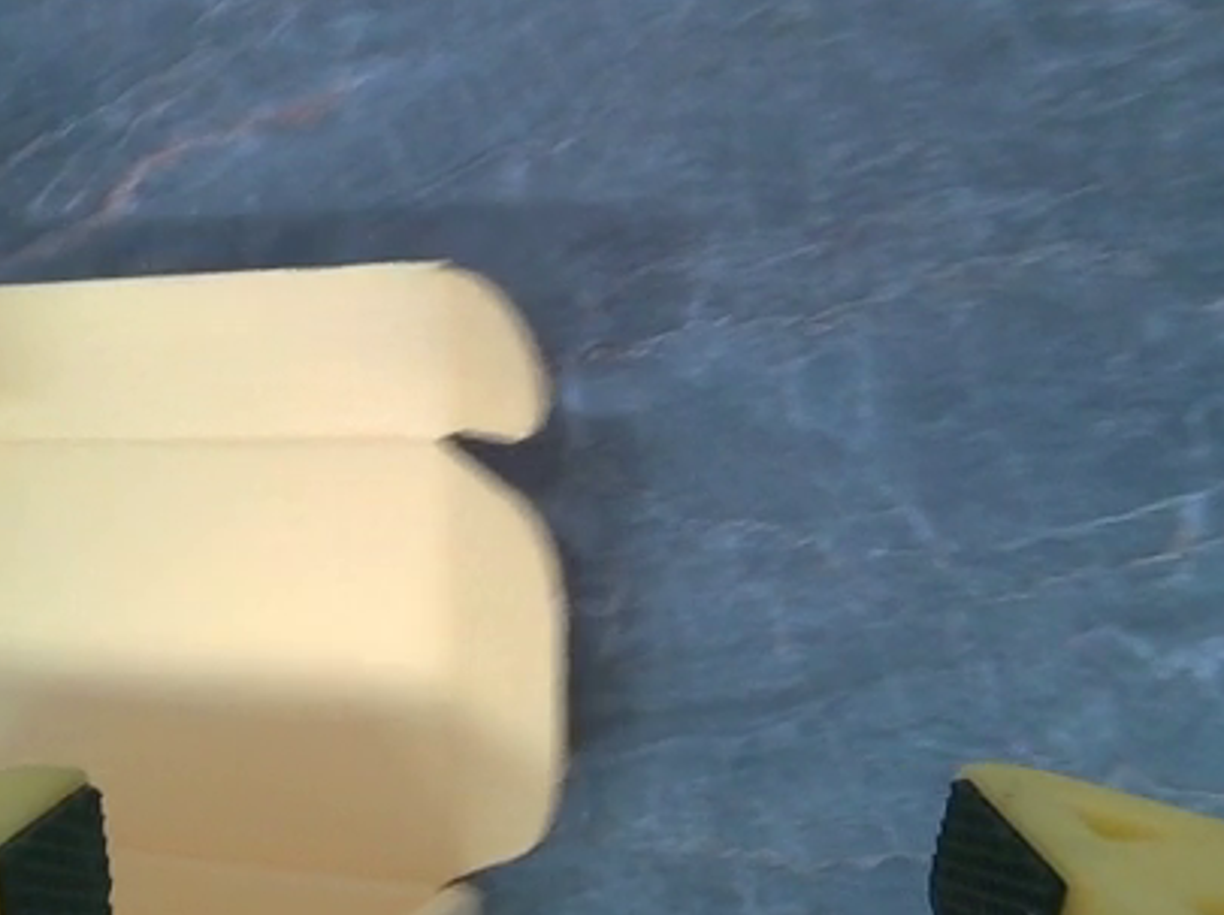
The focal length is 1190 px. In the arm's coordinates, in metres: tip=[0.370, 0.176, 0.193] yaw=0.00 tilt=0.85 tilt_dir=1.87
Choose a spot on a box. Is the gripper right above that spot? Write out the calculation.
Box: pixel (204, 566)
Where the gripper would land: (789, 807)
Offset right in the picture ≈ -0.129 m
Offset up in the picture ≈ 0.055 m
Picture right, in the arm's axes = (cos(yaw), sin(yaw)) = (cos(0.00), sin(0.00)) = (1.000, 0.000)
Picture up, in the arm's axes = (-sin(yaw), cos(yaw)) = (0.000, 1.000)
Move = offset right × picture right + offset up × picture up = -0.129 × (1.000, 0.000) + 0.055 × (0.000, 1.000) = (-0.129, 0.055) m
New position = tip + move = (0.370, 0.176) + (-0.129, 0.055) = (0.241, 0.231) m
Length of the move = √((-0.129)² + 0.055²) = 0.140 m
Lined up (within 0.02 m)? 0.140 ≥ 0.02, so no
